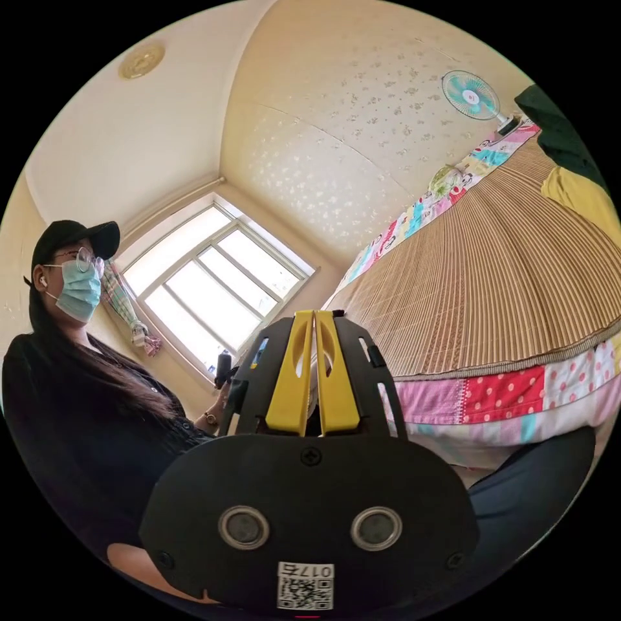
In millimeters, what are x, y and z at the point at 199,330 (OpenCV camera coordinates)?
(-1375, 167, 2046)

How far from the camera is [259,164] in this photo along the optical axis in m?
1.90

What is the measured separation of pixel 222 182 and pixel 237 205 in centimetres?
65.8

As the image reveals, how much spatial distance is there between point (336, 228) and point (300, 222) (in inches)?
22.33

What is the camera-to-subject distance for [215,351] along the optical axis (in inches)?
80.50

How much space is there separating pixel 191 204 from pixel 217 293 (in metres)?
1.59

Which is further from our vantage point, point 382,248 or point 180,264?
point 180,264

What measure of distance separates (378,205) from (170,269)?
2.75 metres

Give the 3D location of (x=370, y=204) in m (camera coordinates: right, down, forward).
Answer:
(0.656, -1.200, 1.638)

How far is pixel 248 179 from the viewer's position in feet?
7.15

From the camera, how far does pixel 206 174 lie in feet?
7.17

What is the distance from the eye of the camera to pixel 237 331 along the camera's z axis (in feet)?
7.25

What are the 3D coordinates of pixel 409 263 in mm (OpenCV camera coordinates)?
(456, -242, 721)

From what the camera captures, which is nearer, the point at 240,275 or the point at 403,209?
the point at 403,209

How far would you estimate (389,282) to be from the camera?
792 millimetres

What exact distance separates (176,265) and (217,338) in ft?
4.05

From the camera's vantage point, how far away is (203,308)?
7.006 feet

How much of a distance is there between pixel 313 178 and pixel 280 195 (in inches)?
24.38

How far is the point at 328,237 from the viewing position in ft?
7.57

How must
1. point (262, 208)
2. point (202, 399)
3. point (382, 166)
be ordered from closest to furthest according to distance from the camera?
point (382, 166) → point (202, 399) → point (262, 208)

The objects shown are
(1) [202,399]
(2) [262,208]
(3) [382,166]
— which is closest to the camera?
(3) [382,166]

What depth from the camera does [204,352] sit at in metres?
2.00
